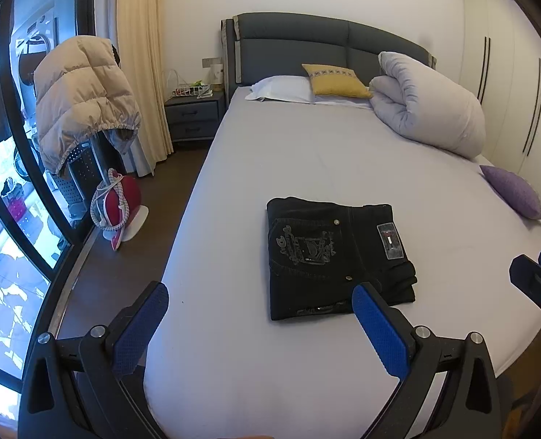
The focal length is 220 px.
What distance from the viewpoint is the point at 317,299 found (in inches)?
12.34

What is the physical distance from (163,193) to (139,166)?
46.5cm

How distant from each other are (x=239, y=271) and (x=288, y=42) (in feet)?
7.05

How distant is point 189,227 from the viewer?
482 millimetres

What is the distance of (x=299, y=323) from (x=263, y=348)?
69 mm

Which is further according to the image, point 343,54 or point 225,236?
point 343,54

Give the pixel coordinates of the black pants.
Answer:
[335, 261]

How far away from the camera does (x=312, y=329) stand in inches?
12.39

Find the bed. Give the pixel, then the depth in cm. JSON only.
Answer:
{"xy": [303, 167], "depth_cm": 69.5}

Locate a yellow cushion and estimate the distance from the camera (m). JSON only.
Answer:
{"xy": [335, 80], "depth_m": 1.388}

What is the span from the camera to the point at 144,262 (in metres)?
1.27

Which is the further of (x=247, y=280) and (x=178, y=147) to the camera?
(x=178, y=147)

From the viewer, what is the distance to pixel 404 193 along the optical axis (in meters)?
0.61

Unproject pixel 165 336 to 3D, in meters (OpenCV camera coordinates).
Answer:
(-0.167, 0.187, 0.295)

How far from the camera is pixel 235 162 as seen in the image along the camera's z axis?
2.320 ft

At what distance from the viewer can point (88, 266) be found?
122.6cm

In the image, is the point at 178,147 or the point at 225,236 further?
the point at 178,147

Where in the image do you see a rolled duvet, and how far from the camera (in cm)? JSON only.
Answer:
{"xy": [427, 102], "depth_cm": 82.6}

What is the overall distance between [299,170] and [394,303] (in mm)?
474

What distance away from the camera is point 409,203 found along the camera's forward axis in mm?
578

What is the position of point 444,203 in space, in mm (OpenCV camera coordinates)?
(590, -60, 591)
